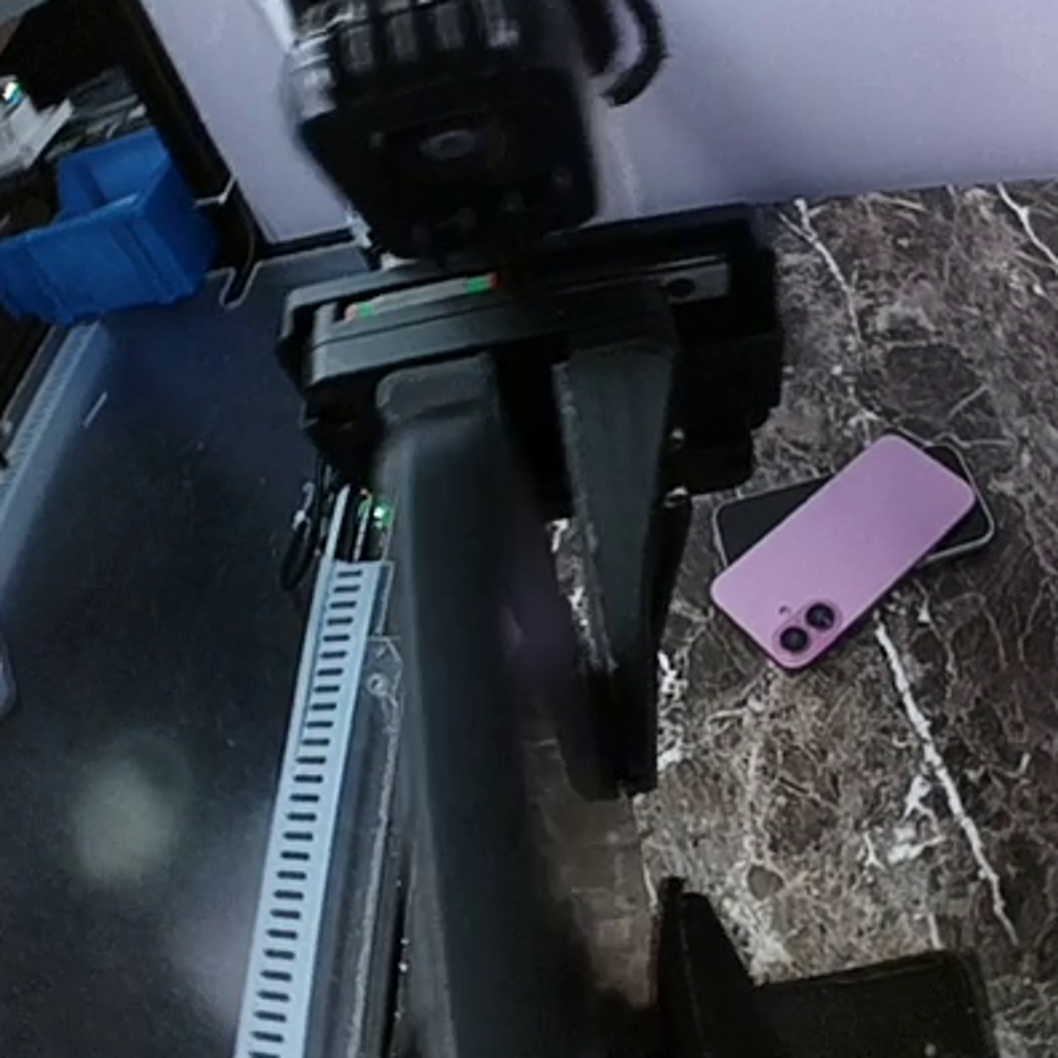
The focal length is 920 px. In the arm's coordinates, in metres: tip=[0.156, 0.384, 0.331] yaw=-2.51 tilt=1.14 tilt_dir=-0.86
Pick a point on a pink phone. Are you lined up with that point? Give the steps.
Pink phone: pixel (813, 575)
Spot straight below the gripper: (721, 1053)
Error right in the picture ≈ 0.062 m
Error up in the picture ≈ 0.229 m
Picture right, in the arm's axes = (cos(yaw), sin(yaw)) = (cos(-2.51), sin(-2.51)) = (-0.807, -0.590)
Picture up, in the arm's axes = (-sin(yaw), cos(yaw)) = (0.590, -0.807)
Move = error right * picture right + error up * picture up = 0.062 * (-0.807, -0.590) + 0.229 * (0.590, -0.807) = (0.085, -0.221) m
New position = tip + move = (0.156, 0.384) + (0.085, -0.221) = (0.241, 0.163) m
Length of the move = sqrt(0.085^2 + (-0.221)^2) = 0.237 m
Lined up (within 0.02 m)? 0.237 >= 0.02, so no
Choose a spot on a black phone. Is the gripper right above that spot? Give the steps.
Black phone: pixel (749, 519)
Spot straight below the gripper: (721, 1053)
Error right in the picture ≈ 0.032 m
Error up in the picture ≈ 0.276 m
Picture right, in the arm's axes = (cos(yaw), sin(yaw)) = (cos(-2.51), sin(-2.51)) = (-0.807, -0.590)
Picture up, in the arm's axes = (-sin(yaw), cos(yaw)) = (0.590, -0.807)
Move = error right * picture right + error up * picture up = 0.032 * (-0.807, -0.590) + 0.276 * (0.590, -0.807) = (0.137, -0.242) m
New position = tip + move = (0.156, 0.384) + (0.137, -0.242) = (0.293, 0.142) m
Length of the move = sqrt(0.137^2 + (-0.242)^2) = 0.278 m
Lined up (within 0.02 m)? 0.278 >= 0.02, so no
